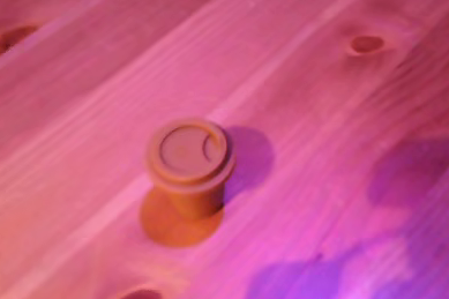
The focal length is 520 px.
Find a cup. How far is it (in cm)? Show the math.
Location: (191, 161)
Endpoints: (166, 126), (222, 202)
Apparent size = √((222 - 166)² + (202 - 126)²) = 94 px
Actual size ≈ 3.4 cm
Depth = focal length · actual size / apparent size = 520 · 3.4 / 94 = 18.8 cm
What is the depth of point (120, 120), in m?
0.219
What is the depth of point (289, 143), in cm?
21.6
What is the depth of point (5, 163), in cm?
20.7
